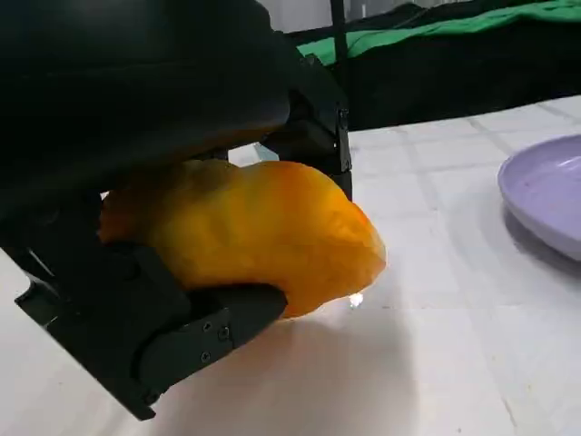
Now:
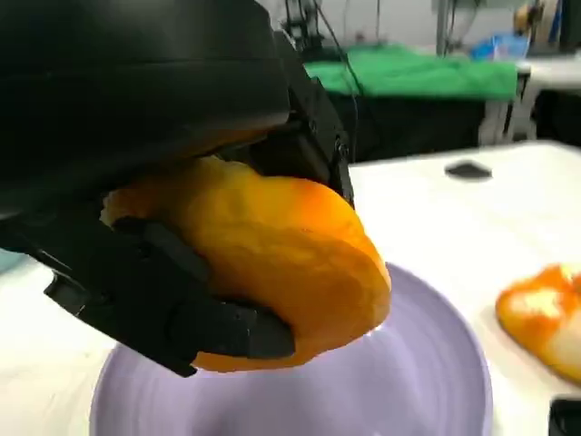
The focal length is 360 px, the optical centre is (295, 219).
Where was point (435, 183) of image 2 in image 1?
out of view
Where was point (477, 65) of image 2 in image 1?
out of view
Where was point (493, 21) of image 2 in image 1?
out of view
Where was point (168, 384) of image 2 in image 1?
[561, 228]
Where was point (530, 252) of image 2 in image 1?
out of view
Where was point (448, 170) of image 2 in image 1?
out of view
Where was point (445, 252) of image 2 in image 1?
out of view
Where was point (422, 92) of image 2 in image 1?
out of view
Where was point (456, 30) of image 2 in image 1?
out of view
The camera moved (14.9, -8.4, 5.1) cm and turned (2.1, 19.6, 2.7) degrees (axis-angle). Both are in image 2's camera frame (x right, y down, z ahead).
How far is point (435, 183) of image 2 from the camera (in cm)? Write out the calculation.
Same point in image 1: out of view, so can't triangulate
Depth by eye ≈ 46.2 cm
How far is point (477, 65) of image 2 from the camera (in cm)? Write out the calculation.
Same point in image 1: out of view, so can't triangulate
Depth by eye ≈ 72.2 cm
